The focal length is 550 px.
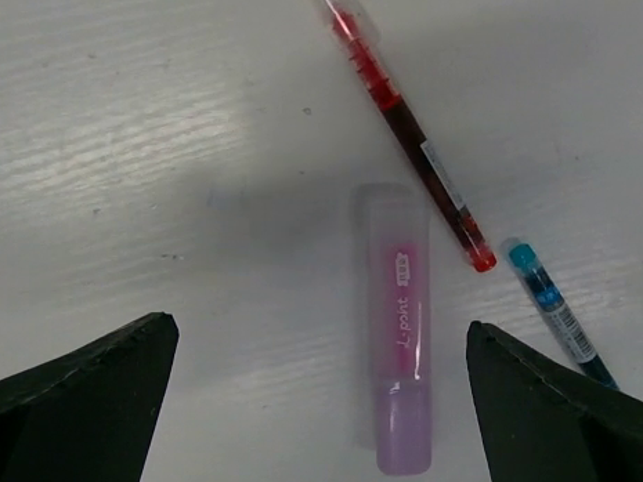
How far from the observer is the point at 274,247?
0.21m

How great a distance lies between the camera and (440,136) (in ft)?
0.69

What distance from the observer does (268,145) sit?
8.14 inches

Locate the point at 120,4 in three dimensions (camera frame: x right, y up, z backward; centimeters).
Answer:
(-6.9, 8.2, -19.4)

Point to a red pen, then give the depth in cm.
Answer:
(394,120), 20.5 cm

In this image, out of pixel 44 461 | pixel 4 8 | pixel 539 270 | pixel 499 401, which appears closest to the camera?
pixel 44 461

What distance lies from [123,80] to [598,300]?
0.688ft

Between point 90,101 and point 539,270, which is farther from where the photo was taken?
point 539,270

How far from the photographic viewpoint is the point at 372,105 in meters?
0.21

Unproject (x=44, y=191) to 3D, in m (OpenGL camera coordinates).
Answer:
(-0.102, 0.018, -0.204)

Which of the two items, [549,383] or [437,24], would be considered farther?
[437,24]

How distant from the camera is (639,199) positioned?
0.22 meters

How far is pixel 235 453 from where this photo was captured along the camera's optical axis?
0.23 m

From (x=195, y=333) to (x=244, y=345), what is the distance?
0.066ft

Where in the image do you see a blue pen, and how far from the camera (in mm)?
[556,316], 225 mm

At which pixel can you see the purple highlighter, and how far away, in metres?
(401,348), 0.222 metres

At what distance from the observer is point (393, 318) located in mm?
221

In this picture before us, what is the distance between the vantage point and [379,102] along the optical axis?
0.20 metres

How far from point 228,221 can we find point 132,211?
0.04m

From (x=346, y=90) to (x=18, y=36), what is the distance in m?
0.12
